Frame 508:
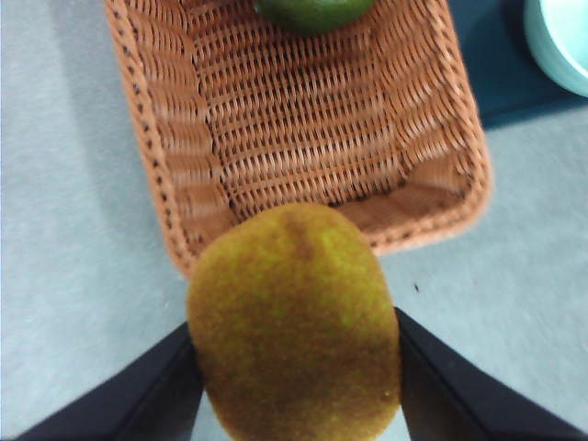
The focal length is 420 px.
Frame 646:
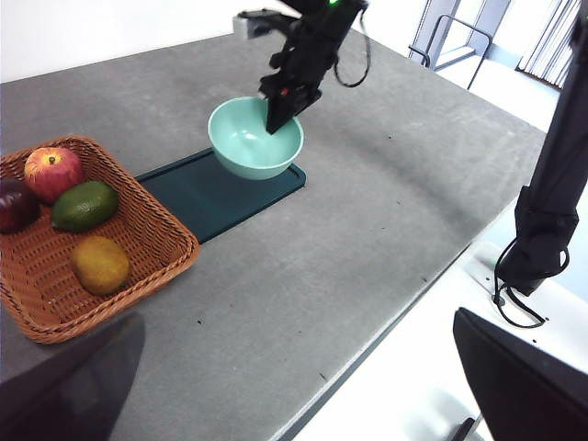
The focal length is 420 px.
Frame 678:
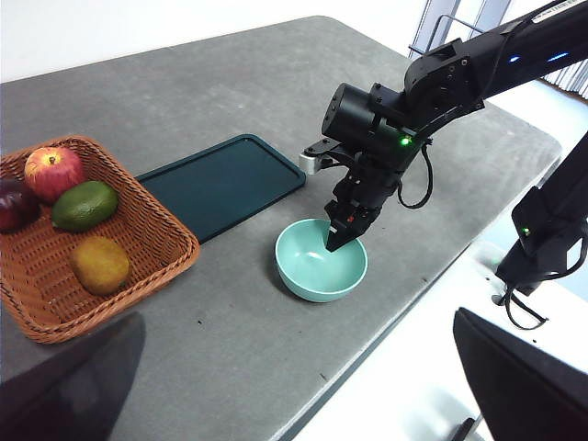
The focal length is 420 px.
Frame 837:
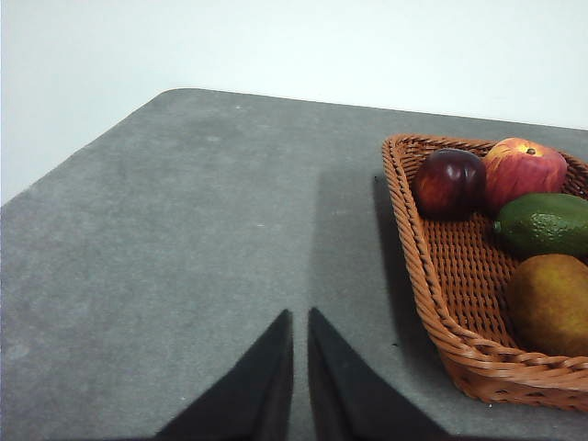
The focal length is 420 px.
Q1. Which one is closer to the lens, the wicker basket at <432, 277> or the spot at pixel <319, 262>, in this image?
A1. wicker basket at <432, 277>

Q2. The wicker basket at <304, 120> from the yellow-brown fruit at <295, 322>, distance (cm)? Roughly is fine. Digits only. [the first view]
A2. 23

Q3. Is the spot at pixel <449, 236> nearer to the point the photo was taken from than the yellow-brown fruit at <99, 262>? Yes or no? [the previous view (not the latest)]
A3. No

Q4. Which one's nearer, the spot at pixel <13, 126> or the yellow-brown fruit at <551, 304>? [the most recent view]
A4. yellow-brown fruit at <551, 304>

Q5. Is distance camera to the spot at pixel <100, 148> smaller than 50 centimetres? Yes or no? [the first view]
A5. Yes

